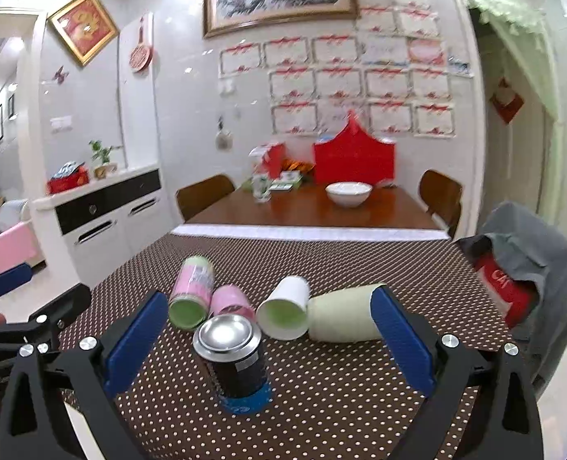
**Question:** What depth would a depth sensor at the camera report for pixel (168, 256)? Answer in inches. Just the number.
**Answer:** 23.7

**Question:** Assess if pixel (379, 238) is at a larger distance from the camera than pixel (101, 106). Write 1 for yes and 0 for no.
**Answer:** 0

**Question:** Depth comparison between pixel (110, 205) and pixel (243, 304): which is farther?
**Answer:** pixel (110, 205)

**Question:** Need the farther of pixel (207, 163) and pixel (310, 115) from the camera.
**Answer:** pixel (207, 163)

